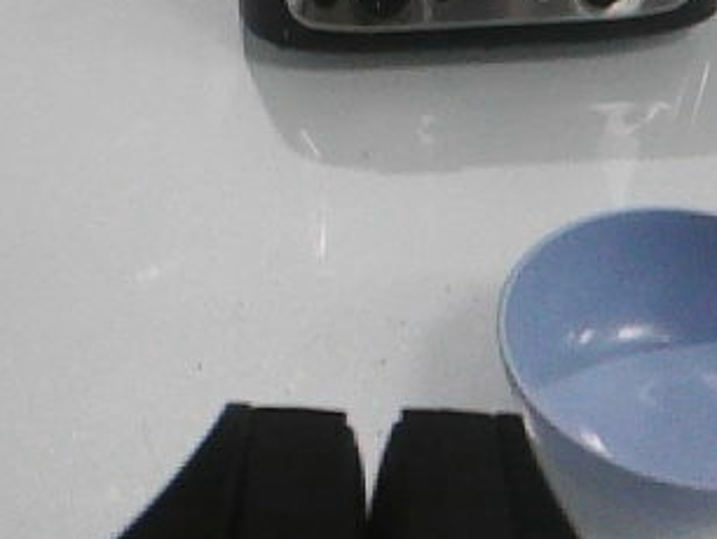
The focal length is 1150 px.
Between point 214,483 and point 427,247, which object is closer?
point 214,483

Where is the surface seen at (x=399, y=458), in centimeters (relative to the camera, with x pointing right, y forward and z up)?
(0.4, 10.6, -1.7)

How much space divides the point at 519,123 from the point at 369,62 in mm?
95

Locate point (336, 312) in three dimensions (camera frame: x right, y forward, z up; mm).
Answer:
(-9, 487, -18)

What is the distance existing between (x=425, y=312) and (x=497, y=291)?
0.03 meters

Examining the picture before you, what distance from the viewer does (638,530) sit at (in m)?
0.41

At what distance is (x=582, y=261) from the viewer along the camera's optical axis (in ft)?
1.47

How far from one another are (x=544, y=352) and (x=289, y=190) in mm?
160

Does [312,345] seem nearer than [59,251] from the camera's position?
Yes

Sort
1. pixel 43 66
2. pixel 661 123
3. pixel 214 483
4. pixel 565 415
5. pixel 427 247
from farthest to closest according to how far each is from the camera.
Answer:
pixel 43 66
pixel 661 123
pixel 427 247
pixel 565 415
pixel 214 483

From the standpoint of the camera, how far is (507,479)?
0.339 feet

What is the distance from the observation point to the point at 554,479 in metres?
0.42

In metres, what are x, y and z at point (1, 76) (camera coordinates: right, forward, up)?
(-0.192, 0.620, 0.104)

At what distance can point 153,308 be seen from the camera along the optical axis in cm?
49.2

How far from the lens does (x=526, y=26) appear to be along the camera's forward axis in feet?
1.97

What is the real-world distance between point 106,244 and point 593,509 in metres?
0.24

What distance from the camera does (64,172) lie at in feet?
1.84

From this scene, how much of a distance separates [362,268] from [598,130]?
6.01 inches

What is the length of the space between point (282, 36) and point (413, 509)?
1.747 ft

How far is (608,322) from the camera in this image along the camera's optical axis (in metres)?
0.46

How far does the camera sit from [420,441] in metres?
0.11

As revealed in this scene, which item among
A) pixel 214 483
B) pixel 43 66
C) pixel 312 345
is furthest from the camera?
pixel 43 66

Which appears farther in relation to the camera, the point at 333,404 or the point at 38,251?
the point at 38,251
